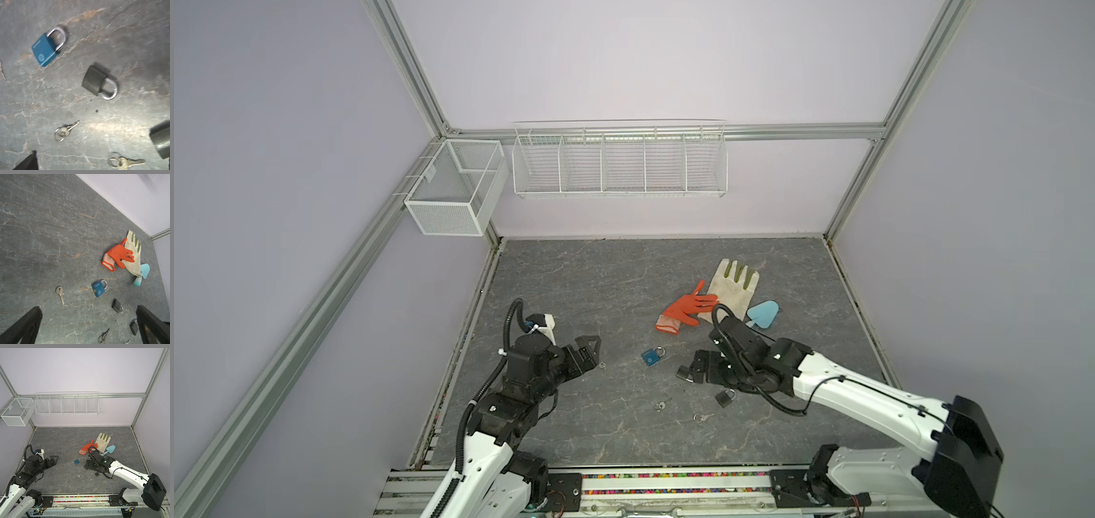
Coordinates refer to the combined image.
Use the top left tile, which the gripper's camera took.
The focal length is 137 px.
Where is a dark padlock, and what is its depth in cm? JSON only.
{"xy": [98, 82], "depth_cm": 18.7}
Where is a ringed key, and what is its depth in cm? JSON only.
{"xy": [64, 131], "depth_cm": 22.8}
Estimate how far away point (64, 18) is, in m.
0.209
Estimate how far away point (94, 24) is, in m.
0.192
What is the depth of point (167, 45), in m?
0.163
